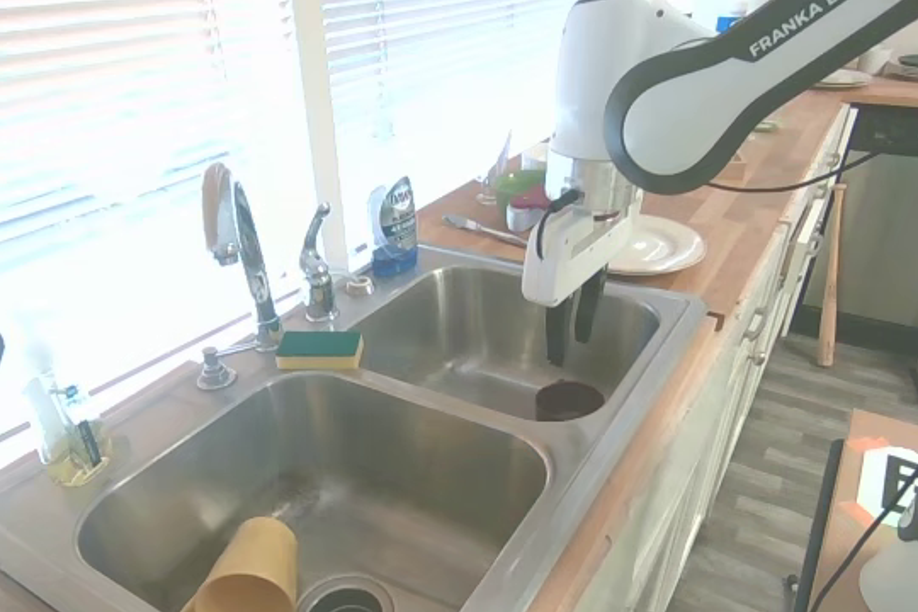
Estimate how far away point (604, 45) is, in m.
0.56
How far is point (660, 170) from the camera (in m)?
0.50
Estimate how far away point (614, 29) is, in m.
0.55
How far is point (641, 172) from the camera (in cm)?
51.2
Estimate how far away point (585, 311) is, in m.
0.77
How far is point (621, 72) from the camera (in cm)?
56.4
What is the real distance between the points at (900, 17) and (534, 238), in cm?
29.6
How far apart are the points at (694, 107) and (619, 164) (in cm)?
7.4
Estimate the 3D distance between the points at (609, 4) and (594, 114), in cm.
8.4
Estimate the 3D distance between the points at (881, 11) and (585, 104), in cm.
22.2
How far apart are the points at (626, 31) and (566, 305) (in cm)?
24.7
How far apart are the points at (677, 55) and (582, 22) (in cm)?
12.1
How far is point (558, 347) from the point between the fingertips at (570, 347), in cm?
4.9
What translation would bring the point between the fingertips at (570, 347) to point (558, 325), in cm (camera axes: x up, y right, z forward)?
2.0, -2.5, -6.4
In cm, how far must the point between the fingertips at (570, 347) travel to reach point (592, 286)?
7.2
